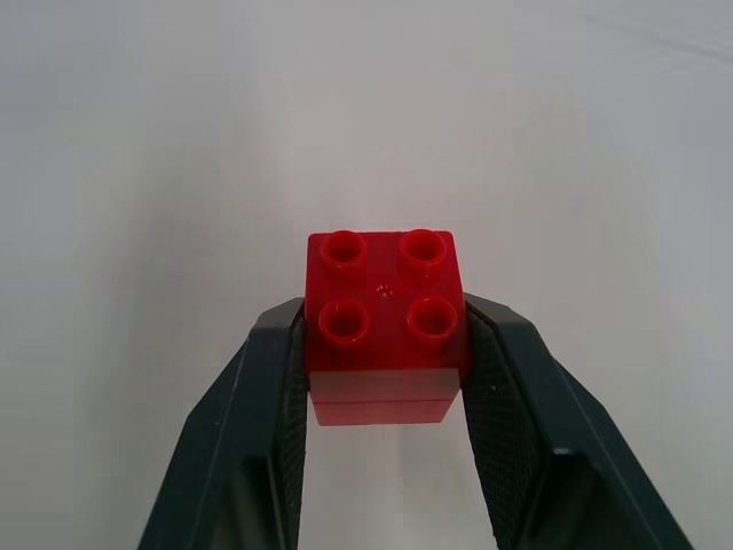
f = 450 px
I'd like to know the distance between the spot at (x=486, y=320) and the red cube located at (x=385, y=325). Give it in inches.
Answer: Looks like 0.7in.
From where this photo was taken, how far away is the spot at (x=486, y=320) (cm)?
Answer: 7.7cm.
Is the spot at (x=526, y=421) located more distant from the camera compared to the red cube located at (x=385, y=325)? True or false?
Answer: false
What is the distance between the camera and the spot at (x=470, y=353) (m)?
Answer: The camera is 0.081m from the spot at (x=470, y=353).
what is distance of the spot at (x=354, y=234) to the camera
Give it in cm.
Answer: It's 8.9cm away.
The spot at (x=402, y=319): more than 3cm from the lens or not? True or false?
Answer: true
